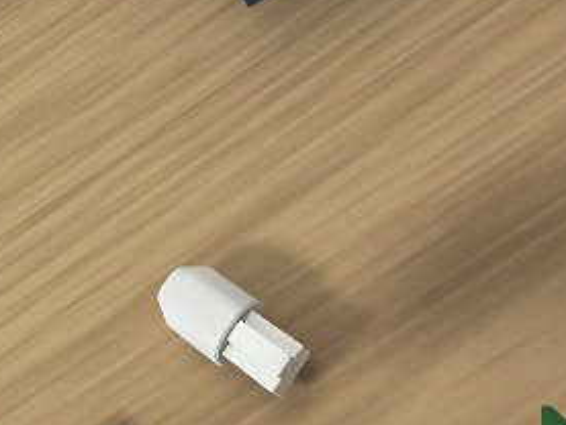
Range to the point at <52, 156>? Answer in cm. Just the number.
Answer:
20.2
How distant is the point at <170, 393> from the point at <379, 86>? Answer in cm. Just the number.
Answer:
9.5
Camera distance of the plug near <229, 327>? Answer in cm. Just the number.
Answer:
14.2
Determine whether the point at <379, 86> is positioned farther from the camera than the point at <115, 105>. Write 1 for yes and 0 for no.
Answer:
0
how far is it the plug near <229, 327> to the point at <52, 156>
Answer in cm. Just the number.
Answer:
9.7
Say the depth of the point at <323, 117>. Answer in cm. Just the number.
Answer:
17.3
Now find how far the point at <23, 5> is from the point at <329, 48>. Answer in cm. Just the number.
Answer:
13.3
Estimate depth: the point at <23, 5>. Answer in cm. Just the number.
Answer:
24.2
